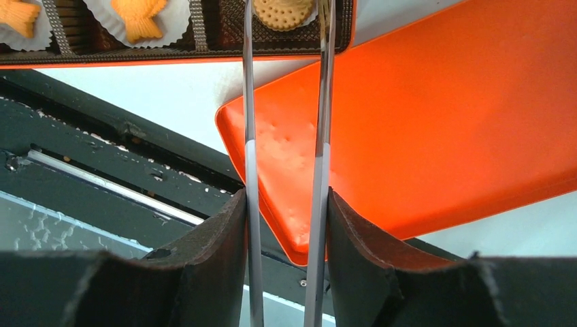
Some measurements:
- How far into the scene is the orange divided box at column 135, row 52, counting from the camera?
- 223 mm
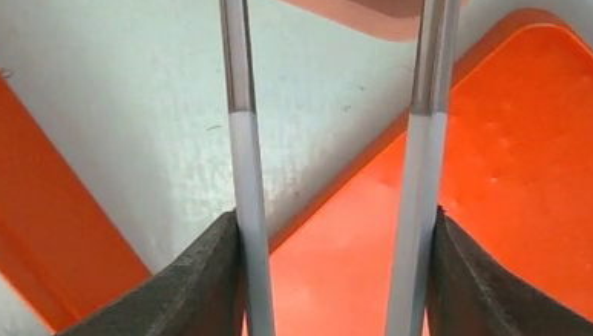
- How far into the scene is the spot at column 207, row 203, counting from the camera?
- 258 mm
